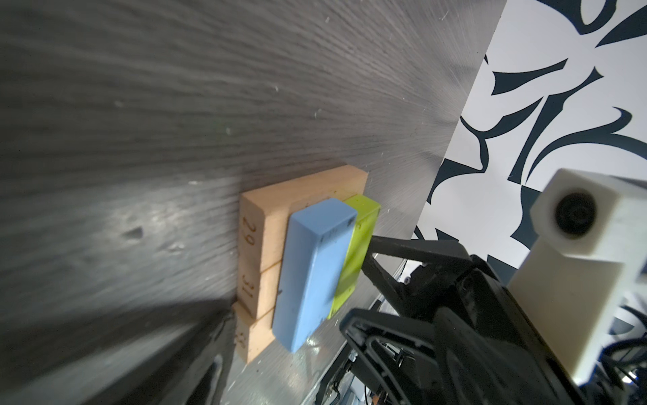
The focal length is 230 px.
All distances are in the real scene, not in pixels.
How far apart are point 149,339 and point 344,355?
0.353 meters

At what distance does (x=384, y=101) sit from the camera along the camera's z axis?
148mm

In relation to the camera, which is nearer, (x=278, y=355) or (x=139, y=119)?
(x=139, y=119)

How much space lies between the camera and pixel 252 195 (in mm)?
81

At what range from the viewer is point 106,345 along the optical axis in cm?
6.1

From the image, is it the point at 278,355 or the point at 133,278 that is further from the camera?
the point at 278,355

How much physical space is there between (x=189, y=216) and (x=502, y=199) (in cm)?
60.8

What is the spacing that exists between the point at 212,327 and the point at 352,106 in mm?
109

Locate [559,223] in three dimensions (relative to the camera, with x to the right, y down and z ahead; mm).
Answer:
(107, 13, 106)

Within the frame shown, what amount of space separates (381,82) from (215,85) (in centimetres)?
10.2

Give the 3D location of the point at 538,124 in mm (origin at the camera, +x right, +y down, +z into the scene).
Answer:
(412, -128, 450)

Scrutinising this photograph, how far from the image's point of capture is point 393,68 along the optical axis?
140 millimetres

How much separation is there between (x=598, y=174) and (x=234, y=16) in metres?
0.154

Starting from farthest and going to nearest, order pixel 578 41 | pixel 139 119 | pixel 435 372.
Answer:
pixel 578 41, pixel 435 372, pixel 139 119

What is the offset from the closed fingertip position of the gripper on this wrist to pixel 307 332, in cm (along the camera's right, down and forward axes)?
(-1.1, 1.1, 1.4)

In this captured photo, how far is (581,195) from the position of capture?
0.098 meters

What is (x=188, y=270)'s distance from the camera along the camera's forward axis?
74 mm

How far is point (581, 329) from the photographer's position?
3.90 inches

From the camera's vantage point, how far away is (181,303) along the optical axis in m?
0.077

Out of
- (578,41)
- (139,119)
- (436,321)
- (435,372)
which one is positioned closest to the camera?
(139,119)

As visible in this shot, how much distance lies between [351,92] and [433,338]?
0.362 ft

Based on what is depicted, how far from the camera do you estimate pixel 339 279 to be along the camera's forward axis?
0.375 ft

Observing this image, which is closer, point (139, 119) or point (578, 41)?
point (139, 119)

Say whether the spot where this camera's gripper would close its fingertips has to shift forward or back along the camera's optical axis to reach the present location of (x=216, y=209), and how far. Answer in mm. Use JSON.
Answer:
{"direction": "back", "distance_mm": 19}

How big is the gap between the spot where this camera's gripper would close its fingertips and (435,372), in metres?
0.067

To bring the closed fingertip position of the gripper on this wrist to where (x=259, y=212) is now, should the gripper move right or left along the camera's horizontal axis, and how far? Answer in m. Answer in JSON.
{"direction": "left", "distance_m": 0.024}

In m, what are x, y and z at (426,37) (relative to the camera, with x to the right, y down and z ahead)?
(0.068, -0.105, 0.163)
